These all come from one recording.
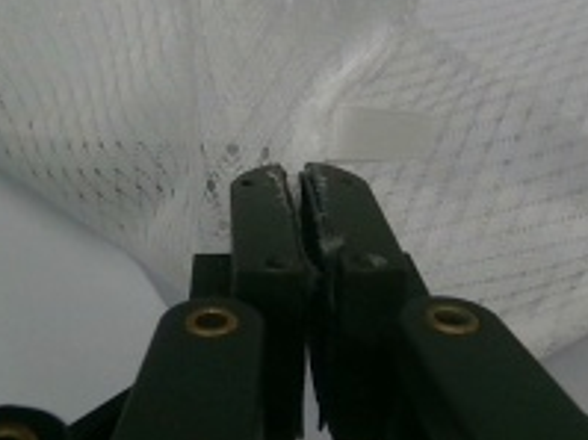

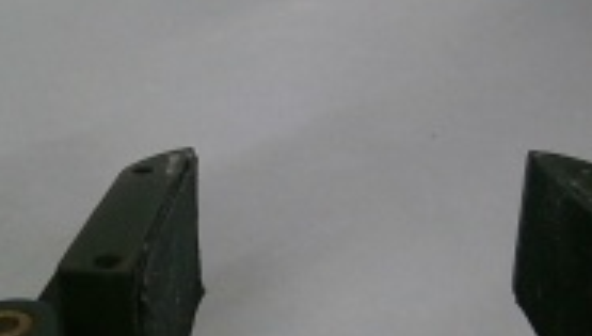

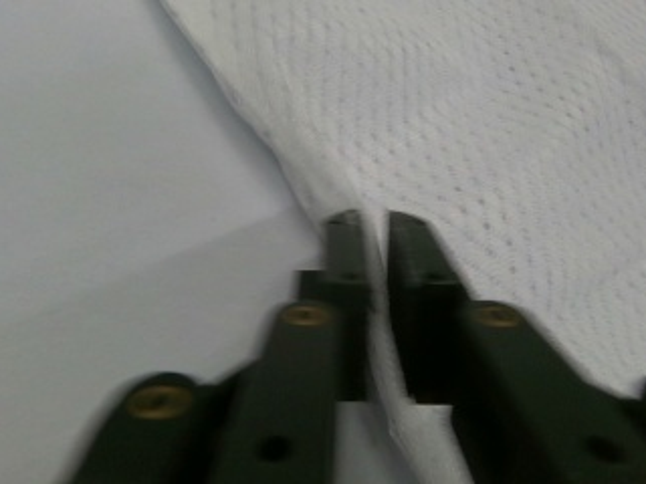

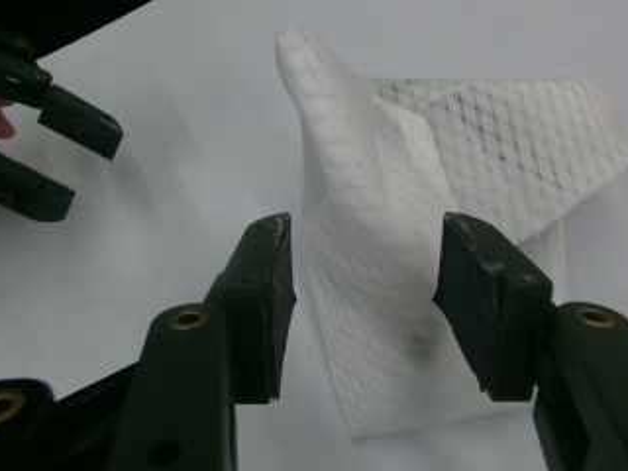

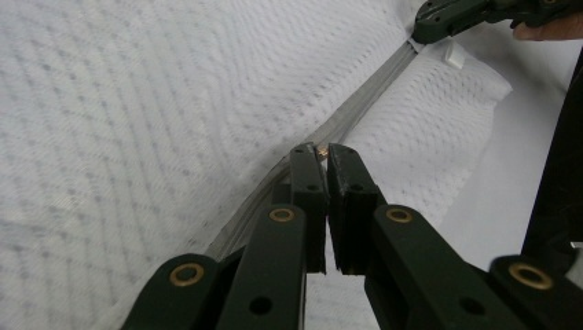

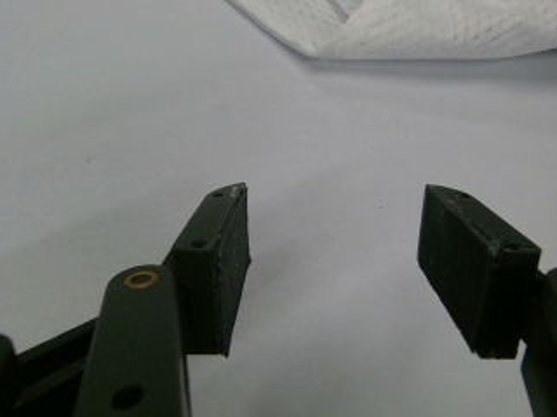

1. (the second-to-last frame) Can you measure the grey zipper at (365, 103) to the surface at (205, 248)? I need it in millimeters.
~113 millimeters
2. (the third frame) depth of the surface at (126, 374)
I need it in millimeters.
95 millimeters, roughly.
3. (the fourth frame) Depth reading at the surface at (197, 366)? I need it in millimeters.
About 61 millimeters.
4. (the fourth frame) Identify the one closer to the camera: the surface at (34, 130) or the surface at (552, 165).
Going with the surface at (552, 165).
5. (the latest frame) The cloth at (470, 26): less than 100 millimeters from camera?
No.
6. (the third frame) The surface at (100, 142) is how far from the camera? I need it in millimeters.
The surface at (100, 142) sits about 112 millimeters away.
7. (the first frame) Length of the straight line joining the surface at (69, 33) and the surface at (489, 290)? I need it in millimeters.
About 133 millimeters apart.
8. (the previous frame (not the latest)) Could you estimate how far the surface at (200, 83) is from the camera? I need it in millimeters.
The depth is 125 millimeters.
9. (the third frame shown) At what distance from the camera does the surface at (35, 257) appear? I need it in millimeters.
The surface at (35, 257) sits about 99 millimeters away.
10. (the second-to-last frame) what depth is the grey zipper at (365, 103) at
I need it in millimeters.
I'd say 168 millimeters.
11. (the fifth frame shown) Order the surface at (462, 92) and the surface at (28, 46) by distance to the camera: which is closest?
The closer one is the surface at (28, 46).
